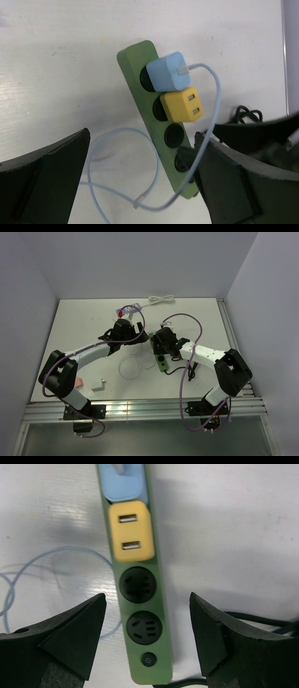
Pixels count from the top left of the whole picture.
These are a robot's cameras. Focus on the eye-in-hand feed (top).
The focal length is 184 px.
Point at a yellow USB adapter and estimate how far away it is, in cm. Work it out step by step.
Pixel: (180, 106)
Edges: (164, 111), (200, 102)
Apparent span = √((200 − 164)² + (111 − 102)²) = 37 px
Real span ≈ 4.8 cm
Depth = focal length × real span / apparent span = 184 × 4.8 / 37 = 23.9 cm
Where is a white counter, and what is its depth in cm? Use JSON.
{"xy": [56, 56], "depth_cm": 20.9}
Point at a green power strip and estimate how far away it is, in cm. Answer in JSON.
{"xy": [133, 65], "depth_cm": 23.1}
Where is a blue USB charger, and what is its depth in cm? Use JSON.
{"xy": [166, 72], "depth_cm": 21.1}
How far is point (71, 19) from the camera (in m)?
0.21
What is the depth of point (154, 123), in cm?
25.4
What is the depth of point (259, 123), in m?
0.22
